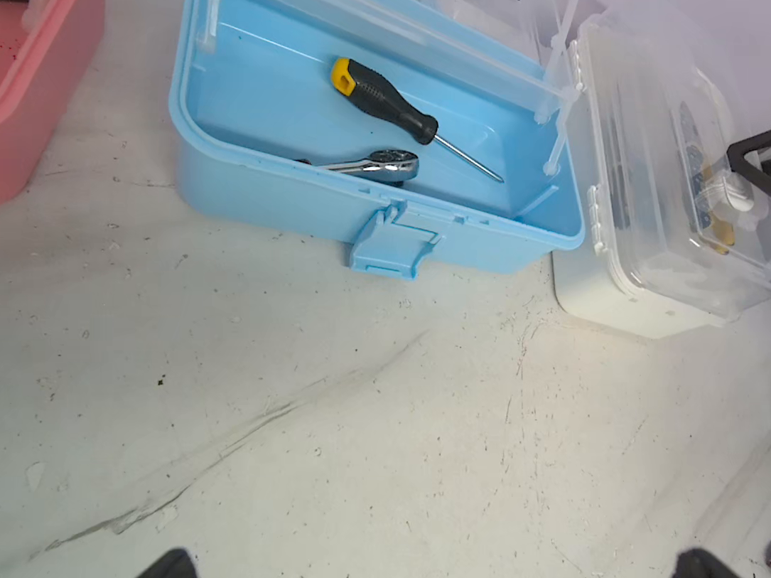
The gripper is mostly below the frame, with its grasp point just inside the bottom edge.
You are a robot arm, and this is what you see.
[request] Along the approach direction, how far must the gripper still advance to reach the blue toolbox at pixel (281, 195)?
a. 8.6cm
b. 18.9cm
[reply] b
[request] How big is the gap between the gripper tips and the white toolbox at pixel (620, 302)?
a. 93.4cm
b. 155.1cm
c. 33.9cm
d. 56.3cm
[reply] c
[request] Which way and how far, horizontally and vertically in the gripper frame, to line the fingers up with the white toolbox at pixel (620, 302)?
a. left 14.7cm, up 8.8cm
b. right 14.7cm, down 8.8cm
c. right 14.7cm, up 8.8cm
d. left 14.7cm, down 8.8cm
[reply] b
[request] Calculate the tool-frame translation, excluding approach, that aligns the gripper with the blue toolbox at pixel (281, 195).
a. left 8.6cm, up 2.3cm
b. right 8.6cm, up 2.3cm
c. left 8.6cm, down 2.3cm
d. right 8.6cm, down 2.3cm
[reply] a
